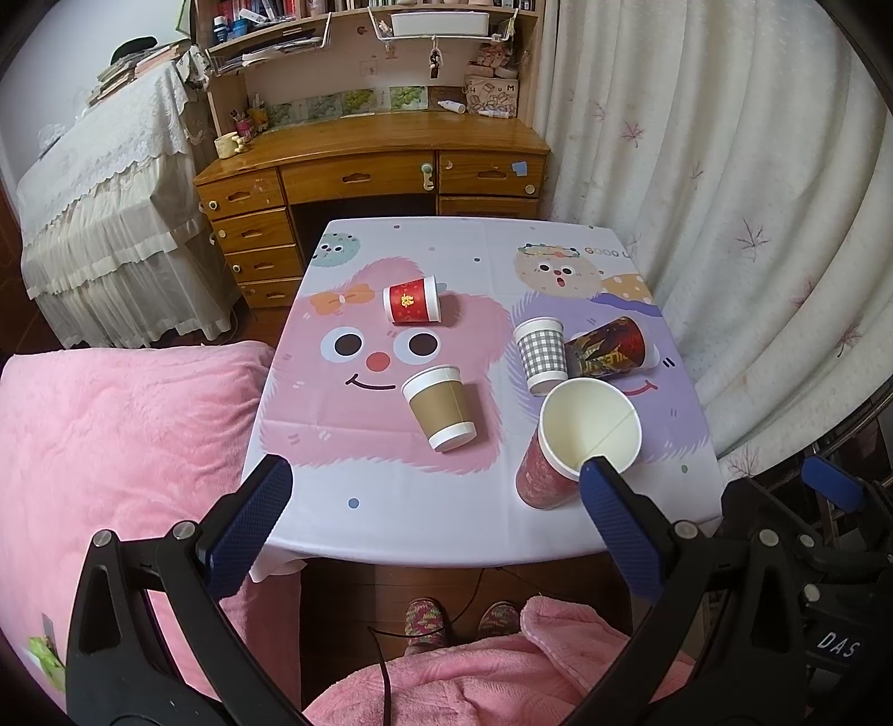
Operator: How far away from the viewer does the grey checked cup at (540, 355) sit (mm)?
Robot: 436 millimeters
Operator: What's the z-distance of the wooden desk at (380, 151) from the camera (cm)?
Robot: 92.8 centimeters
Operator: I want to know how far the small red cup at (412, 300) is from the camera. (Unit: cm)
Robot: 50.4 centimeters
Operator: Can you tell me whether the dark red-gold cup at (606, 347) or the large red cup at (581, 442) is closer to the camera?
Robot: the large red cup
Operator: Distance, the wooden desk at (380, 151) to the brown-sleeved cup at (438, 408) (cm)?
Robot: 89.7 centimeters
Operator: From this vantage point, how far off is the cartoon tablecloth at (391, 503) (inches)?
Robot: 14.9 inches
